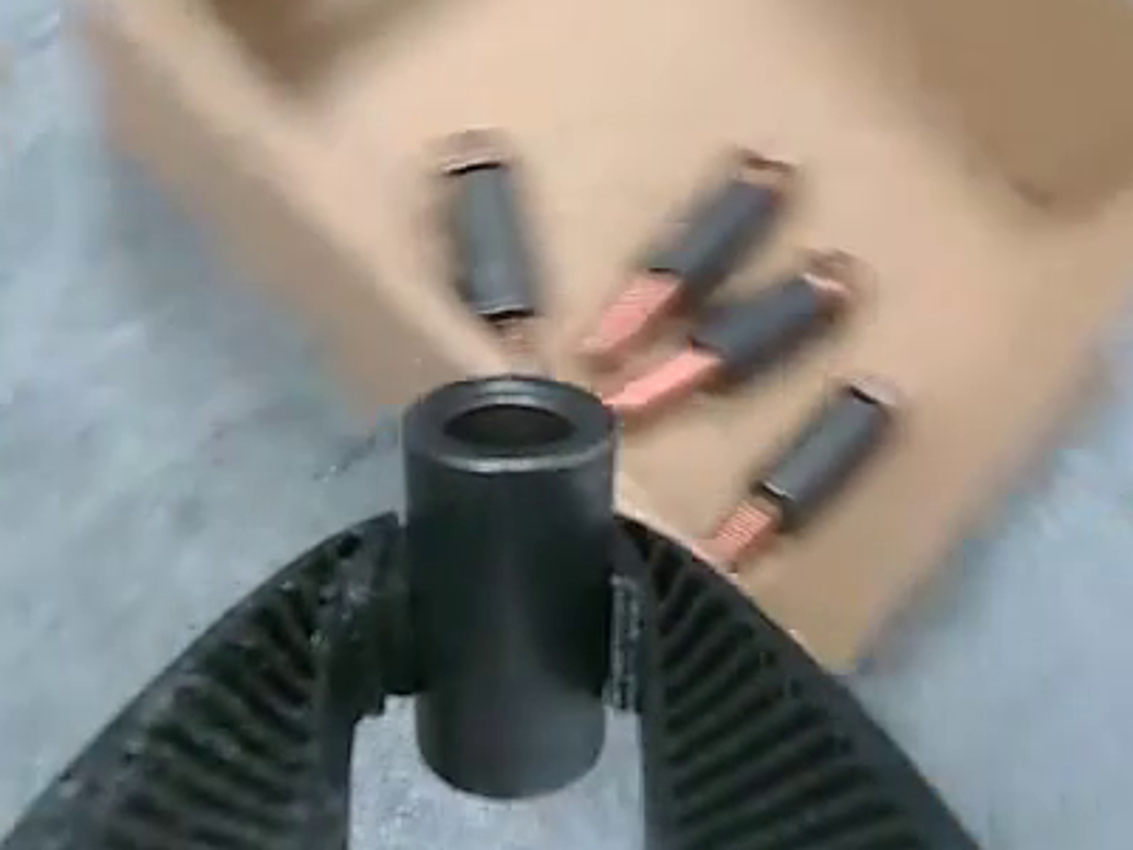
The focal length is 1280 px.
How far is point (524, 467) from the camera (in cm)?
11.8
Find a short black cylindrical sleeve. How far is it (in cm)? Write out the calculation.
Position in the image: (512, 701)
Edges: (509, 376), (509, 797)
Apparent span = 797 - 376 = 421 px
True span ≈ 4.3 cm
Distance = focal length × true span / apparent span = 1280 × 4.3 / 421 = 13.1 cm
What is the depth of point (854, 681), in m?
0.311
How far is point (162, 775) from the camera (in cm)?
9.6
